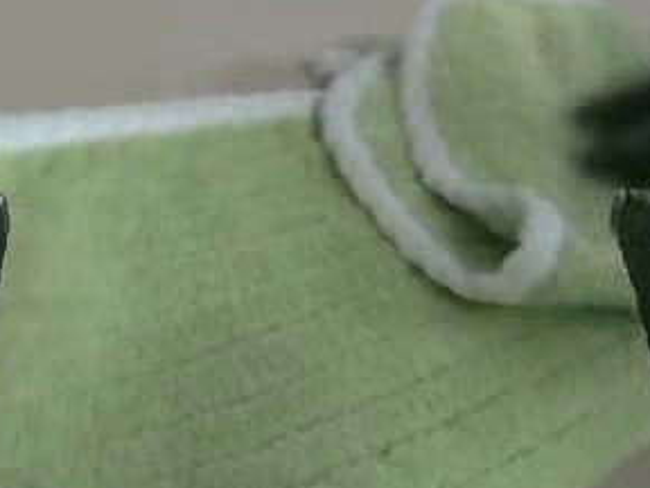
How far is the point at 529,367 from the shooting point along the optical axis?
0.206 metres

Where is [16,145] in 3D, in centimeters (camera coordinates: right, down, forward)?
(-7.6, -2.4, 21.2)

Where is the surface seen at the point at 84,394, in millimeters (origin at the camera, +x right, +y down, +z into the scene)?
(-46, 29, 171)

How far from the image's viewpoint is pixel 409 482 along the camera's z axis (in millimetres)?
176

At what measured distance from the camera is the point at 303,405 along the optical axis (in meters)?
0.184

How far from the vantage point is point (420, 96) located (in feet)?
0.854

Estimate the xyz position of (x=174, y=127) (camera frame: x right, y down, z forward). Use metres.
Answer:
(-0.040, -0.031, 0.236)

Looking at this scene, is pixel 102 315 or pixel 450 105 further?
pixel 450 105

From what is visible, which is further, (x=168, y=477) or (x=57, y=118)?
(x=57, y=118)

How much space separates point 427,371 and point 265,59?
12.2cm

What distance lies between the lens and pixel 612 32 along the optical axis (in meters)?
0.292

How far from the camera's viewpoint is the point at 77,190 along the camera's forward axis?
208mm

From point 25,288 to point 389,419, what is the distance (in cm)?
7.9

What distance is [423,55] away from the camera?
0.269 meters

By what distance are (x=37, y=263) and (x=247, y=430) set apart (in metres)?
0.058

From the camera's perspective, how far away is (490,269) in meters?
0.220

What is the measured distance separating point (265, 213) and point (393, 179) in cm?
4.1

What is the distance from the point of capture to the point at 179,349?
0.185m

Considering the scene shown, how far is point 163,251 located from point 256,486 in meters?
0.060

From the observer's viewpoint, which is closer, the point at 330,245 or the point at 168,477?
the point at 168,477

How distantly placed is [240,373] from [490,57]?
0.446ft
